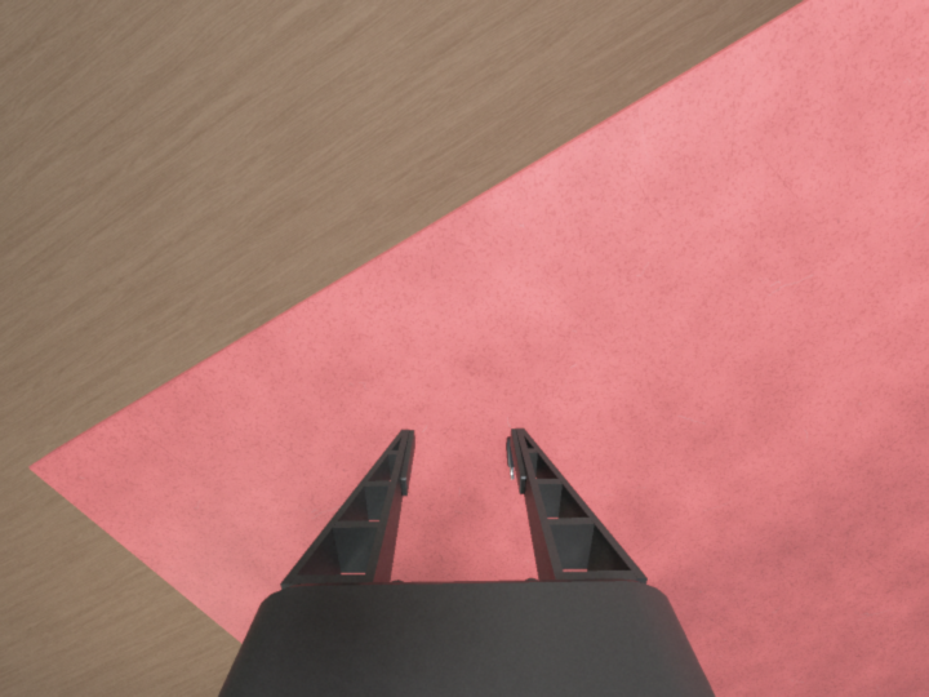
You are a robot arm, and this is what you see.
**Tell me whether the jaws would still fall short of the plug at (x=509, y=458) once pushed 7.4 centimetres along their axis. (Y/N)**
Y

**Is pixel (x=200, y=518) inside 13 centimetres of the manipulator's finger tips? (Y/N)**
N

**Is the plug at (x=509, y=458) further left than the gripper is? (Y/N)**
N

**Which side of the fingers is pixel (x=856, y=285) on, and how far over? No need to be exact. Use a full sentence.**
Relative to the jaws, the side-to-side position of pixel (x=856, y=285) is 11 inches right.

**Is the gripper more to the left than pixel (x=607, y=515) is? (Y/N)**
Y

